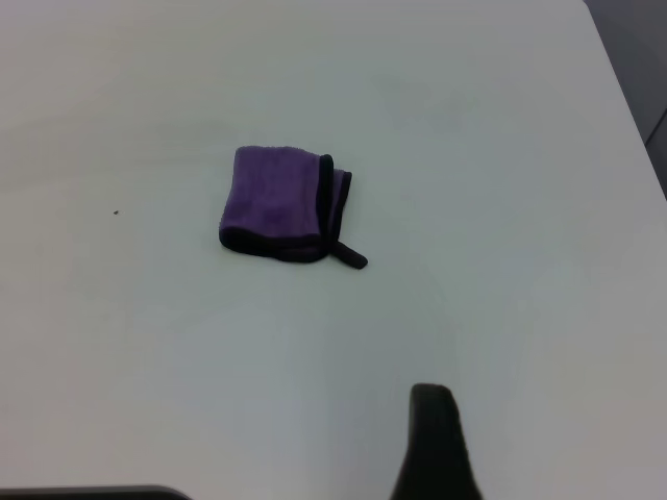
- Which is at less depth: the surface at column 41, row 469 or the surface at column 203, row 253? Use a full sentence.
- Of the surface at column 41, row 469 and the surface at column 203, row 253, the lower depth value goes to the surface at column 41, row 469.
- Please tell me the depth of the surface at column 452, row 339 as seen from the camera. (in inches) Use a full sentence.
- The surface at column 452, row 339 lies at roughly 20.8 inches from the camera.
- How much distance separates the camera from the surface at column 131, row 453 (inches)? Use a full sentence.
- The z-distance from the camera to the surface at column 131, row 453 is 18.8 inches.
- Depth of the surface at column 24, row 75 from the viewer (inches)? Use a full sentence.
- The camera sees the surface at column 24, row 75 at a depth of 27.4 inches.
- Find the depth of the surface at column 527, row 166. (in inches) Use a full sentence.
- The image puts the surface at column 527, row 166 at a depth of 24.8 inches.
